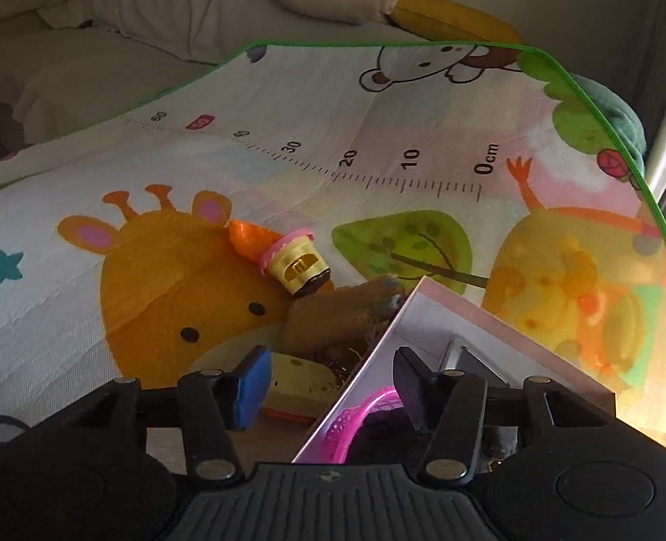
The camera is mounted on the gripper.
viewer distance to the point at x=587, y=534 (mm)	37
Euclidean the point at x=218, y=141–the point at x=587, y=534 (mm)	589
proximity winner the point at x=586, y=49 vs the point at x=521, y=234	point at x=521, y=234
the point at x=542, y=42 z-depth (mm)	885
